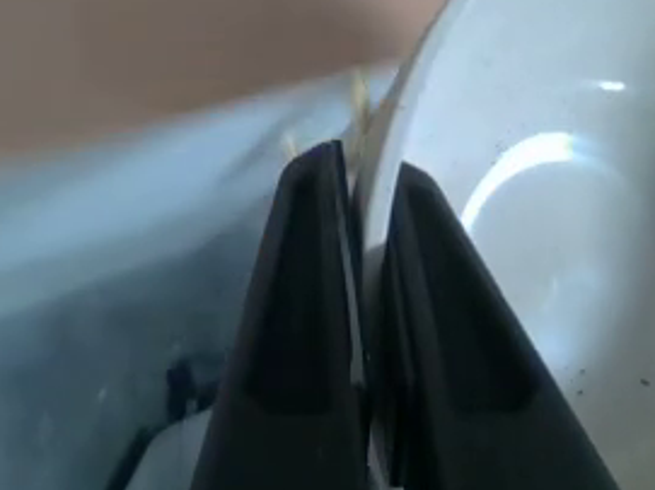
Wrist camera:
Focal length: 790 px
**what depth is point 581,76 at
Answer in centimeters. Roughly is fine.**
I'd estimate 18 cm.

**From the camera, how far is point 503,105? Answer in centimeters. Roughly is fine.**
Somewhere near 17 cm.

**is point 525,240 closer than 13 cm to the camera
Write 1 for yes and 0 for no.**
0

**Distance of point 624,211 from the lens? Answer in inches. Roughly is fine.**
Its depth is about 8 in.

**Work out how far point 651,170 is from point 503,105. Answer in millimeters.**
46 mm

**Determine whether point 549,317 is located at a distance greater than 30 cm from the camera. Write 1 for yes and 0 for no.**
0

